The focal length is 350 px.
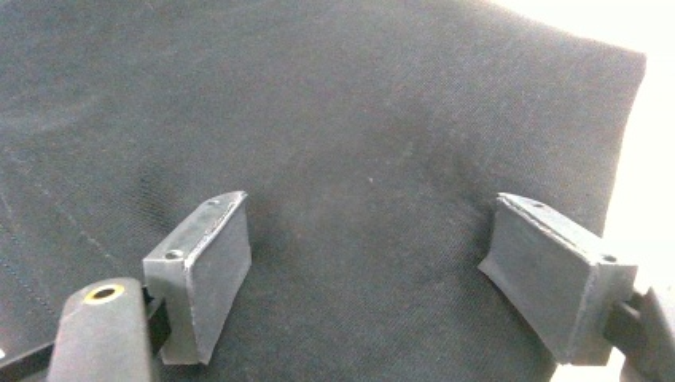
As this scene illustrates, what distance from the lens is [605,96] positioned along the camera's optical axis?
0.514 feet

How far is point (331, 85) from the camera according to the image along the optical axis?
171 millimetres

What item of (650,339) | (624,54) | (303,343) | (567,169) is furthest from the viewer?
(624,54)

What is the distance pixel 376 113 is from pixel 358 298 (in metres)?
0.09

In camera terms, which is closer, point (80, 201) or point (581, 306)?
point (581, 306)

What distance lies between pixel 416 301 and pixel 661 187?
0.11 m

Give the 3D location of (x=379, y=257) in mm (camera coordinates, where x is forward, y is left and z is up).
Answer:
(118, -15, -23)

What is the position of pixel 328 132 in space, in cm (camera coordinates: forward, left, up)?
(15.5, 0.4, 2.6)

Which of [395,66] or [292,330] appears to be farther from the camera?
[395,66]

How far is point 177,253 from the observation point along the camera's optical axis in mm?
71

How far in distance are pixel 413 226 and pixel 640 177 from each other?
9.6 cm

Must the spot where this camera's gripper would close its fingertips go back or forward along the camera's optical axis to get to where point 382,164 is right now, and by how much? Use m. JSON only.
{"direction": "forward", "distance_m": 0.031}

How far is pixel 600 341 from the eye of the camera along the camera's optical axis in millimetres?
70

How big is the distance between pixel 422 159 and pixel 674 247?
9.5cm

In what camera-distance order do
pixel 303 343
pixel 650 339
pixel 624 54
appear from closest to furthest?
pixel 650 339, pixel 303 343, pixel 624 54

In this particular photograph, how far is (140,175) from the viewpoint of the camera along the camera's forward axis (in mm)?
142

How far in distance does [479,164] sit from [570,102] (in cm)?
6.3

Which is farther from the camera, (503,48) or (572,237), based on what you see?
(503,48)

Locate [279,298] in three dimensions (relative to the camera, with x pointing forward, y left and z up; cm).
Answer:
(11.0, 1.8, -3.4)

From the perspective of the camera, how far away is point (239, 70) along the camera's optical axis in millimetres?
178

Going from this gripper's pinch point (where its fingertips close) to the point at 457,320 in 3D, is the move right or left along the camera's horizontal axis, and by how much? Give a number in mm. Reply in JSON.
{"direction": "right", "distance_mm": 26}

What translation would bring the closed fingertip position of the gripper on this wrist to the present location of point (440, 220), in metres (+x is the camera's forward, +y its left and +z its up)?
(0.013, -0.028, -0.004)

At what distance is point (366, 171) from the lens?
14.1cm

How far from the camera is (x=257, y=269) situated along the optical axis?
0.12 m

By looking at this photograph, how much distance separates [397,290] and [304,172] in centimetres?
5.9

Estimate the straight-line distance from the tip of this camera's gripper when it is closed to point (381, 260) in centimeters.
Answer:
1.9

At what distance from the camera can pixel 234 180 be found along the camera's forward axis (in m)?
0.14
